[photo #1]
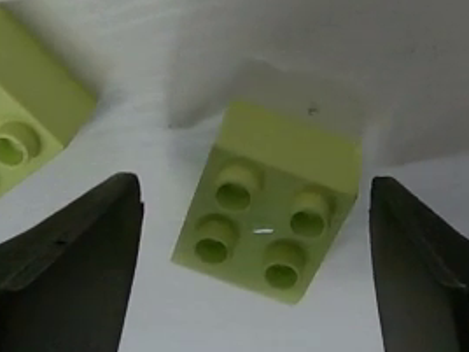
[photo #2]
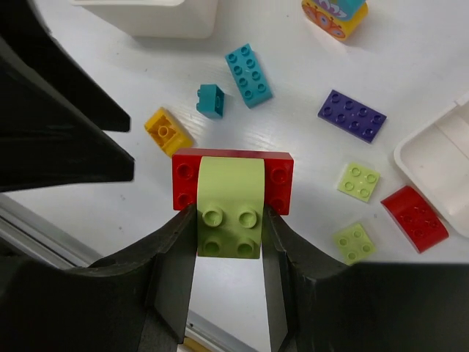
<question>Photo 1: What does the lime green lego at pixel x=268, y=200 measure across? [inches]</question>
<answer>1.2 in</answer>
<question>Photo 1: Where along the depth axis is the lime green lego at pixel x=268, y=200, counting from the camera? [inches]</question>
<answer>5.6 in</answer>
